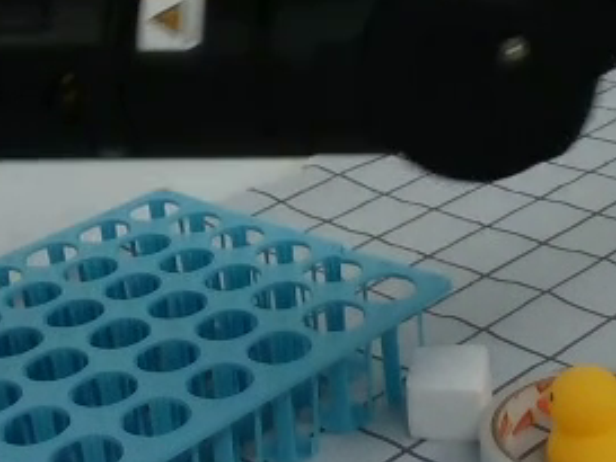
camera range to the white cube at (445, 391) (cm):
56
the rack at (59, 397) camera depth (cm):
54
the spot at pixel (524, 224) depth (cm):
77
